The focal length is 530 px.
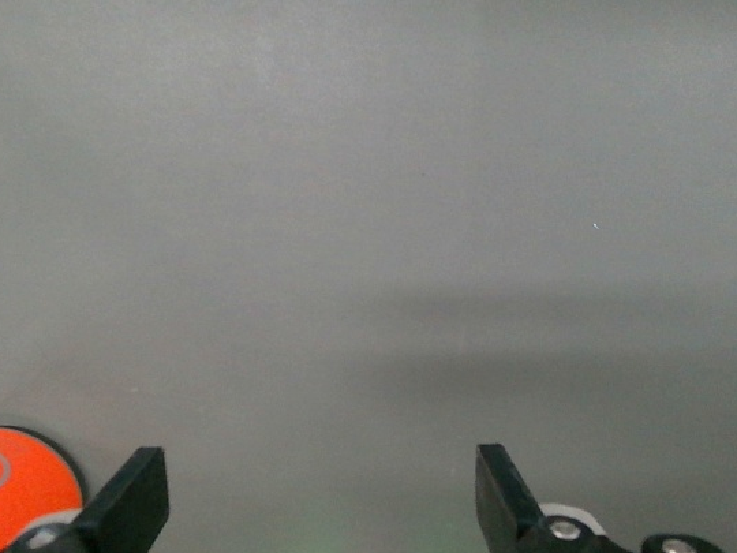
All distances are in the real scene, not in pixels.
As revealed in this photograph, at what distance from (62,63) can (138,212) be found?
0.164 meters

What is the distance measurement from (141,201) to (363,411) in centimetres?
34.0

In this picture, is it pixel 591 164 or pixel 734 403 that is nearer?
pixel 591 164

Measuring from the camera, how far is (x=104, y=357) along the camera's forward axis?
0.599 m

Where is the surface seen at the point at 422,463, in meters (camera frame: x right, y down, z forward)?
(0.064, 0.222, 0.628)

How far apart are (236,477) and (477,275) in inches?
14.70

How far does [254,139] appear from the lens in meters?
0.544

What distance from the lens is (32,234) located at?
56.6 centimetres

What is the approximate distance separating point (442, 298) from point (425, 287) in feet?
0.076

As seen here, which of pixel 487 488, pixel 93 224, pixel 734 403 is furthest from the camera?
pixel 734 403

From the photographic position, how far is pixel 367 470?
24.80 inches

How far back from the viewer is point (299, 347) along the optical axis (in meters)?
0.596

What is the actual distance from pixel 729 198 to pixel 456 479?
43.1cm

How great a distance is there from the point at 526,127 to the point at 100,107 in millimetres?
437

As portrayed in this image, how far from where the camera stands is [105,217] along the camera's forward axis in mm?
562

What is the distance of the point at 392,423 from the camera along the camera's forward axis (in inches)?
24.27

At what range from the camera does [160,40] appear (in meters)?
0.521

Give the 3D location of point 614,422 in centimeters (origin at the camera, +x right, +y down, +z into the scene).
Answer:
(28.5, 16.9, 61.5)

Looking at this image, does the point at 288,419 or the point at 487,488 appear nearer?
the point at 487,488

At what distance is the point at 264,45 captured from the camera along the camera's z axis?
0.523 m

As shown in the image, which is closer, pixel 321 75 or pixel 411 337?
pixel 321 75

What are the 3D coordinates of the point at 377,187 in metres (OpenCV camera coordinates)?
(0.009, -0.093, 0.555)

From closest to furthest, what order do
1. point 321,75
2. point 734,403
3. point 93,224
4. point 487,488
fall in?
point 487,488 → point 321,75 → point 93,224 → point 734,403
